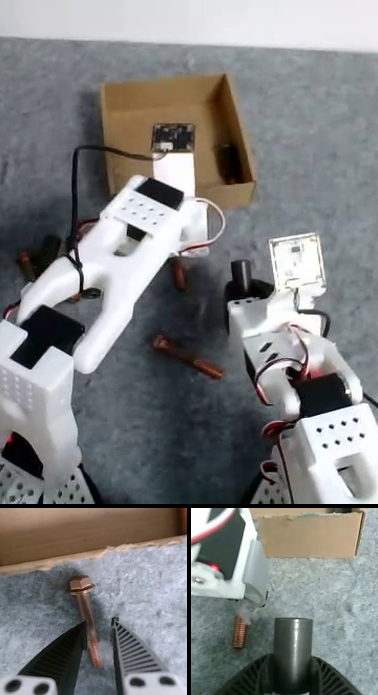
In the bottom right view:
If I'm looking through this camera, how far away is the dark sleeve at pixel <293, 643>?
A) 0.193 metres
B) 0.106 metres

B

Is the dark sleeve at pixel <293, 643>'s width under 0.007 metres?
A) No
B) Yes

A

If you measured the dark sleeve at pixel <293, 643> with a tape, what would you get along its longest side?
A) 0.083 metres
B) 0.034 metres
C) 0.053 metres

B

